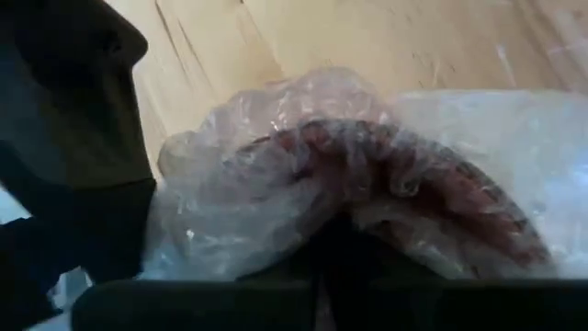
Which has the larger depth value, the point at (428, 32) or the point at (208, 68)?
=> The point at (208, 68)
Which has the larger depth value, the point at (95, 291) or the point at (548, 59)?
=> The point at (548, 59)
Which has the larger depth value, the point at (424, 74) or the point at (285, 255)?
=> The point at (424, 74)
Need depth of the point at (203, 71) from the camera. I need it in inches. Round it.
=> 7 inches
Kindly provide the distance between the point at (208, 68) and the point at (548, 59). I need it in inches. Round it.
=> 7 inches
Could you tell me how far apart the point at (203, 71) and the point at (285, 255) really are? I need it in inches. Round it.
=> 6 inches
